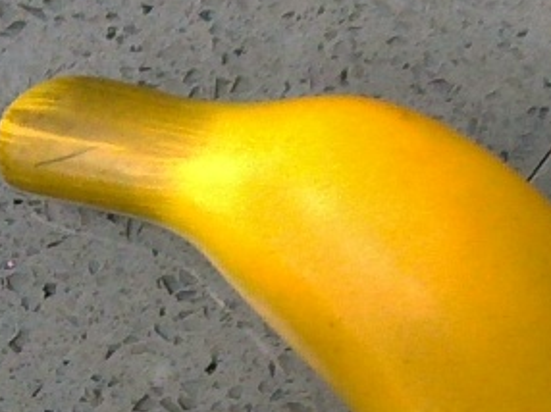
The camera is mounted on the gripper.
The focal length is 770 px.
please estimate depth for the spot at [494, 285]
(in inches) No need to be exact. Roughly 3 inches.
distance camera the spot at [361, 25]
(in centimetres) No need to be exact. Roughly 13 centimetres.
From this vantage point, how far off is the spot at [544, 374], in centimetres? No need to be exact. Roughly 8 centimetres.
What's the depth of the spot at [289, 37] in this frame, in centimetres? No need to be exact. Roughly 13 centimetres.
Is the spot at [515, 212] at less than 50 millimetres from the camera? Nope.
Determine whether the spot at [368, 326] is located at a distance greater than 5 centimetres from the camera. Yep.
